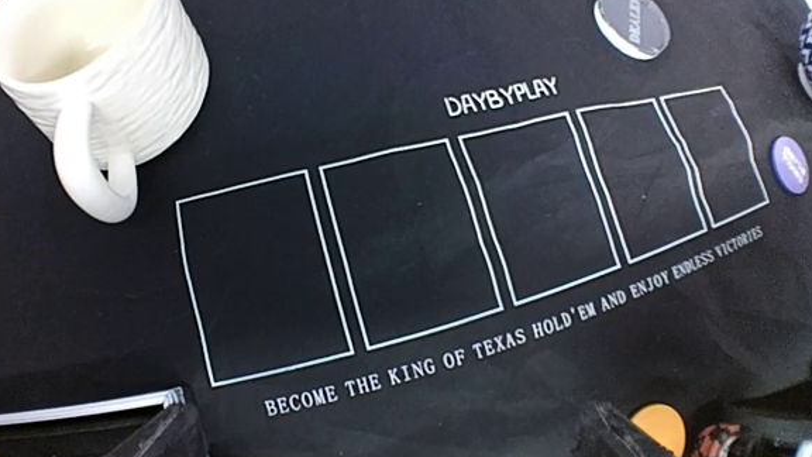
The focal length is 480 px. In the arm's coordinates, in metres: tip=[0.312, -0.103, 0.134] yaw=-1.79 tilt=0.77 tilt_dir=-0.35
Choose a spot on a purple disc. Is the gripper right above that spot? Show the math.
Purple disc: at (788, 158)
Going straight down, the gripper lands at: (356, 384)
Gap right in the image ≈ 0.332 m
Gap up in the image ≈ 0.133 m
Image right, in the arm's axes = (cos(yaw), sin(yaw)) = (cos(-1.79), sin(-1.79)) = (-0.217, -0.976)
Image up, in the arm's axes = (-sin(yaw), cos(yaw)) = (0.976, -0.217)
Move = gap right * image right + gap up * image up = 0.332 * (-0.217, -0.976) + 0.133 * (0.976, -0.217) = (0.058, -0.353) m
New position = tip + move = (0.312, -0.103) + (0.058, -0.353) = (0.370, -0.456) m
Length of the move = sqrt(0.058^2 + (-0.353)^2) = 0.358 m
Lined up (within 0.02 m)? 0.358 >= 0.02, so no
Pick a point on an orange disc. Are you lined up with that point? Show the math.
Orange disc: at (660, 422)
Going straight down, the gripper lands at: (356, 384)
Gap right in the image ≈ 0.169 m
Gap up in the image ≈ -0.036 m
Image right, in the arm's axes = (cos(yaw), sin(yaw)) = (cos(-1.79), sin(-1.79)) = (-0.217, -0.976)
Image up, in the arm's axes = (-sin(yaw), cos(yaw)) = (0.976, -0.217)
Move = gap right * image right + gap up * image up = 0.169 * (-0.217, -0.976) + (-0.036) * (0.976, -0.217) = (-0.072, -0.157) m
New position = tip + move = (0.312, -0.103) + (-0.072, -0.157) = (0.240, -0.260) m
Length of the move = sqrt((-0.072)^2 + (-0.157)^2) = 0.173 m
Lined up (within 0.02 m)? 0.173 >= 0.02, so no
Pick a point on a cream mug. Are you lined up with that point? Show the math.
Cream mug: at (102, 106)
Going straight down, the gripper lands at: (356, 384)
Gap right in the image ≈ -0.114 m
Gap up in the image ≈ 0.109 m
Image right, in the arm's axes = (cos(yaw), sin(yaw)) = (cos(-1.79), sin(-1.79)) = (-0.217, -0.976)
Image up, in the arm's axes = (-sin(yaw), cos(yaw)) = (0.976, -0.217)
Move = gap right * image right + gap up * image up = -0.114 * (-0.217, -0.976) + 0.109 * (0.976, -0.217) = (0.131, 0.088) m
New position = tip + move = (0.312, -0.103) + (0.131, 0.088) = (0.443, -0.015) m
Length of the move = sqrt(0.131^2 + 0.088^2) = 0.158 m
Lined up (within 0.02 m)? 0.158 >= 0.02, so no
